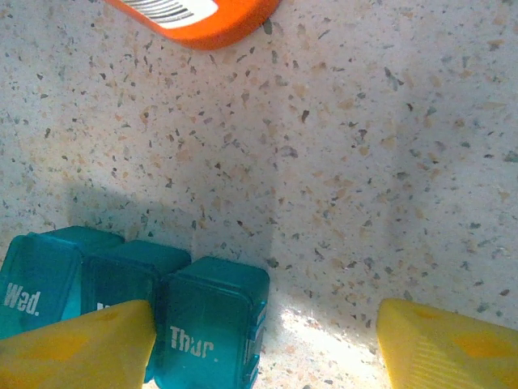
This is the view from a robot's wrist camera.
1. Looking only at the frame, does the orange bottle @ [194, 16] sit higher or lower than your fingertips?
higher
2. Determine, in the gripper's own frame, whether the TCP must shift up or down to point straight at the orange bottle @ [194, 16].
up
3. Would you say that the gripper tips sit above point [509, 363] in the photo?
yes
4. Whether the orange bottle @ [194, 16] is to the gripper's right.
no
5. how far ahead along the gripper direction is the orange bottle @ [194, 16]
21 millimeters
